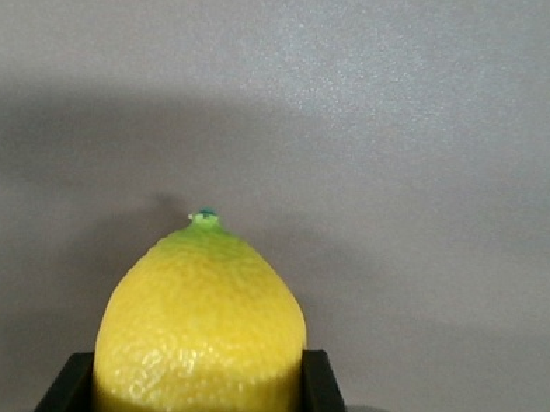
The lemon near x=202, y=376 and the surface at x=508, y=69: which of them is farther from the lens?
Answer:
The surface at x=508, y=69
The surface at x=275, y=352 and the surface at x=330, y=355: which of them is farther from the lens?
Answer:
The surface at x=330, y=355
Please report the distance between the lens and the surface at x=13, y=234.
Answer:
184 mm
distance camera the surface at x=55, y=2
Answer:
169 mm
